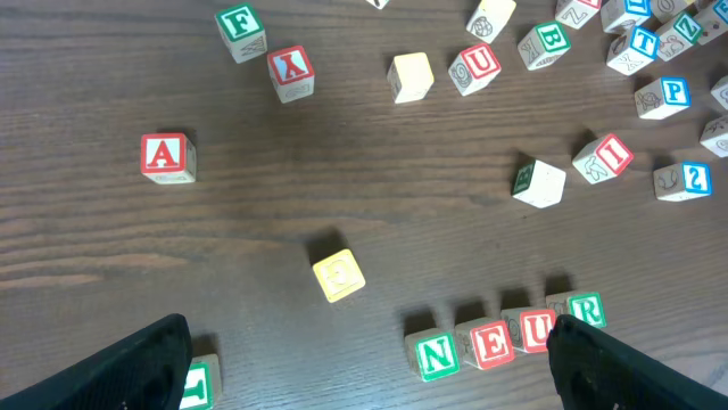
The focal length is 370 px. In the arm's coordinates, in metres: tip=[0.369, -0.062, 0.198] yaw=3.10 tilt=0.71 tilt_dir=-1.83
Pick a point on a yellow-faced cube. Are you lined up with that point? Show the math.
Yellow-faced cube: pixel (339, 277)
Going straight down, the gripper lands at: (318, 308)
Error right in the picture ≈ 0.012 m
Error up in the picture ≈ 0.024 m
Picture right, in the arm's axes = (cos(yaw), sin(yaw)) = (cos(3.10), sin(3.10)) = (-0.999, 0.042)
Picture up, in the arm's axes = (-sin(yaw), cos(yaw)) = (-0.042, -0.999)
Move = error right * picture right + error up * picture up = 0.012 * (-0.999, 0.042) + 0.024 * (-0.042, -0.999) = (-0.013, -0.023) m
New position = tip + move = (0.369, -0.062) + (-0.013, -0.023) = (0.356, -0.085) m
Distance to move = sqrt((-0.013)^2 + (-0.023)^2) = 0.026 m
Lined up (within 0.02 m)? 0.026 >= 0.02, so no
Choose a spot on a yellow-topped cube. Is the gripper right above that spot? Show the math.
Yellow-topped cube: pixel (411, 78)
Going straight down, the gripper lands at: (318, 308)
Error right in the picture ≈ 0.067 m
Error up in the picture ≈ 0.187 m
Picture right, in the arm's axes = (cos(yaw), sin(yaw)) = (cos(3.10), sin(3.10)) = (-0.999, 0.042)
Picture up, in the arm's axes = (-sin(yaw), cos(yaw)) = (-0.042, -0.999)
Move = error right * picture right + error up * picture up = 0.067 * (-0.999, 0.042) + 0.187 * (-0.042, -0.999) = (-0.075, -0.184) m
New position = tip + move = (0.369, -0.062) + (-0.075, -0.184) = (0.294, -0.246) m
Distance to move = sqrt((-0.075)^2 + (-0.184)^2) = 0.199 m
Lined up (within 0.02 m)? 0.199 >= 0.02, so no
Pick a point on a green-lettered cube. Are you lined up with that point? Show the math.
Green-lettered cube: pixel (239, 22)
Going straight down, the gripper lands at: (318, 308)
Error right in the picture ≈ -0.074 m
Error up in the picture ≈ 0.222 m
Picture right, in the arm's axes = (cos(yaw), sin(yaw)) = (cos(3.10), sin(3.10)) = (-0.999, 0.042)
Picture up, in the arm's axes = (-sin(yaw), cos(yaw)) = (-0.042, -0.999)
Move = error right * picture right + error up * picture up = -0.074 * (-0.999, 0.042) + 0.222 * (-0.042, -0.999) = (0.065, -0.225) m
New position = tip + move = (0.369, -0.062) + (0.065, -0.225) = (0.434, -0.287) m
Distance to move = sqrt(0.065^2 + (-0.225)^2) = 0.234 m
Lined up (within 0.02 m)? 0.234 >= 0.02, so no
